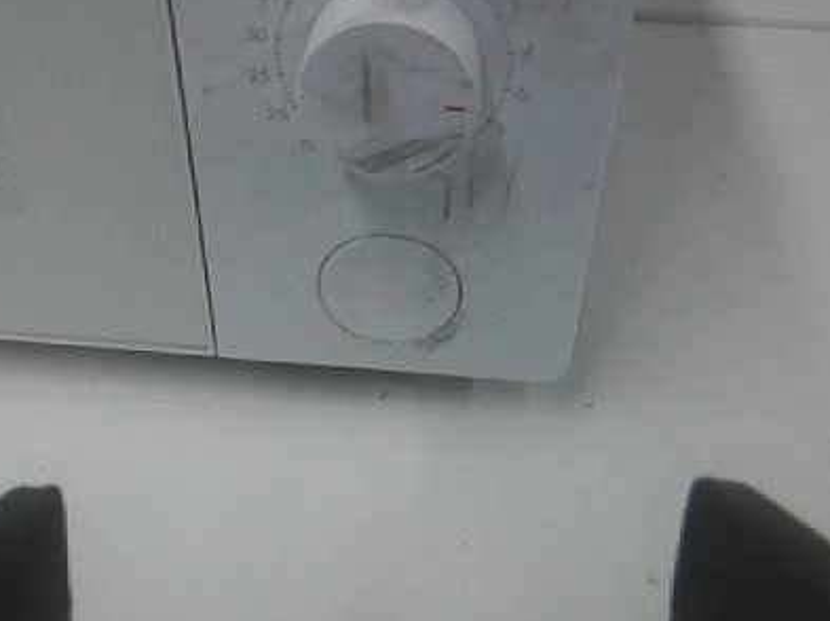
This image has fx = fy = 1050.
[INFO] the round button at (387, 288) grasp width (cm): 3.5
